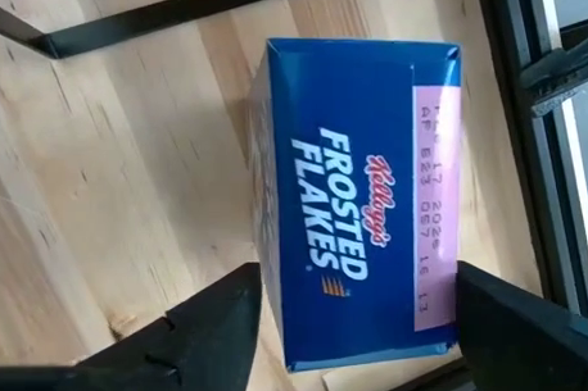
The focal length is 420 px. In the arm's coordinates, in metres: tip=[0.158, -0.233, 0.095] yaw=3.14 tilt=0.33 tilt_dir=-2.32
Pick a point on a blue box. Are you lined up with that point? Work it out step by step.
Blue box: pixel (357, 258)
Spot straight below the gripper: (359, 277)
Error right in the image ≈ -0.007 m
Error up in the image ≈ 0.010 m
Image right, in the arm's axes = (cos(yaw), sin(yaw)) = (cos(3.14), sin(3.14)) = (-1.000, 0.002)
Image up, in the arm's axes = (-sin(yaw), cos(yaw)) = (-0.002, -1.000)
Move = error right × image right + error up × image up = -0.007 × (-1.000, 0.002) + 0.010 × (-0.002, -1.000) = (0.007, -0.010) m
Target = tip + move = (0.158, -0.233) + (0.007, -0.010) = (0.165, -0.243) m
Distance to move = √(0.007² + (-0.010)²) = 0.012 m
Lined up (within 0.02 m)? 0.012 < 0.02, so yes
